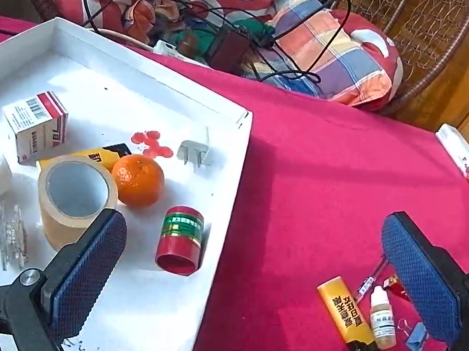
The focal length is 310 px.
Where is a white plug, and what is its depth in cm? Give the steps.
Location: (197, 151)
Opposite edges: (190, 161), (200, 125)
Size in pixels = √((200 − 190)² + (161 − 125)²) = 37 px
Actual size ≈ 3.4 cm
Depth = focal length × actual size ÷ size in pixels = 310 × 3.4 ÷ 37 = 28.5 cm
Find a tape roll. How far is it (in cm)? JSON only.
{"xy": [77, 198], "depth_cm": 15.6}
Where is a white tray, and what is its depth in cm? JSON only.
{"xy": [167, 83], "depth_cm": 30.8}
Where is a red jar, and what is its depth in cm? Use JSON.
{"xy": [182, 239], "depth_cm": 18.5}
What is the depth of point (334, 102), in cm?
52.3
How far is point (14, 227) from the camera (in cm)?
13.5
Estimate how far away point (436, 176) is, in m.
0.495
